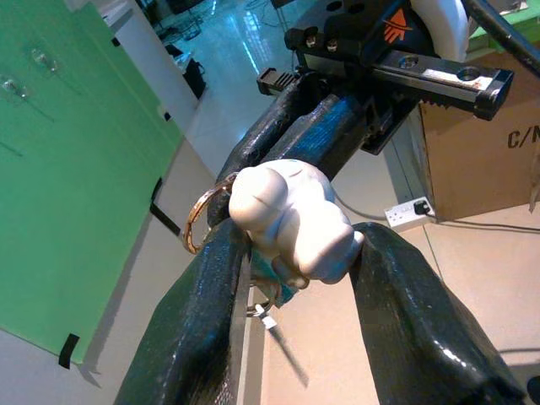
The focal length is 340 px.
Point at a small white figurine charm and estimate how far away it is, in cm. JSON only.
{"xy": [282, 204], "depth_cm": 8.5}
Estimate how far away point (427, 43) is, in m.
0.124
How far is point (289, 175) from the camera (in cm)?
9.3
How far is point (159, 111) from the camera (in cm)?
80.0
